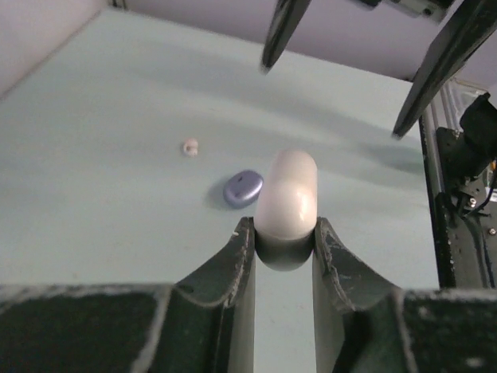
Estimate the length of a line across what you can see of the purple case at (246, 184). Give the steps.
True size ~ 6.1 cm
Endpoints: (228, 203), (258, 173)
Apparent size = sqrt((258 - 228)**2 + (203 - 173)**2) = 42 px
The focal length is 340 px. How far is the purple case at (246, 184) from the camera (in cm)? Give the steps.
Distance from the camera = focal length * true size / apparent size = 340 * 6.1 / 42 = 49.4 cm
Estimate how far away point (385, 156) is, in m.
0.615
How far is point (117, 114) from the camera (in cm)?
56.0
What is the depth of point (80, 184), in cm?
46.9
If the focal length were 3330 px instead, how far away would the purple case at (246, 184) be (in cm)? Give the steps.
Distance from the camera = focal length * true size / apparent size = 3330 * 6.1 / 42 = 483.6 cm
